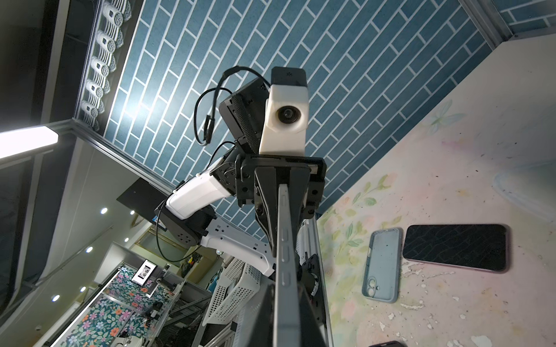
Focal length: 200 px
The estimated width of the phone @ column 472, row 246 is 6.9 centimeters.
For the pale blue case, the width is 7.6 centimeters.
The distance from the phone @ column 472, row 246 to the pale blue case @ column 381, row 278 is 16.9 centimeters.
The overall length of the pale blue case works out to 14.9 centimeters.
